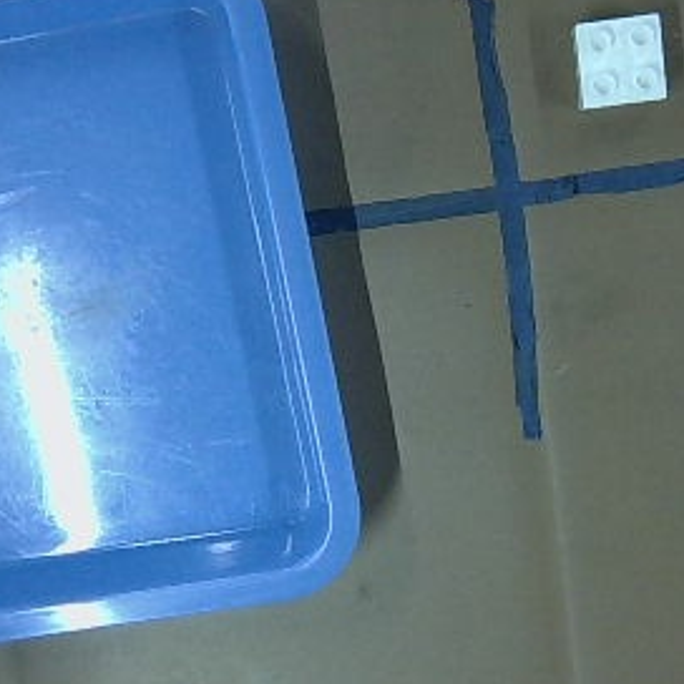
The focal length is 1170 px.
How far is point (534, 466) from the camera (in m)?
0.489
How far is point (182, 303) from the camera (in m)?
0.483
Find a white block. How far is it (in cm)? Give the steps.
Position in the image: (619, 59)
Edges: (615, 19), (624, 104)
Span in the image = √((624 - 615)² + (104 - 19)²) = 85 px
Real span ≈ 3.1 cm
Depth = focal length × real span / span in the image = 1170 × 3.1 / 85 = 42.7 cm
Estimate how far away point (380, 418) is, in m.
0.488
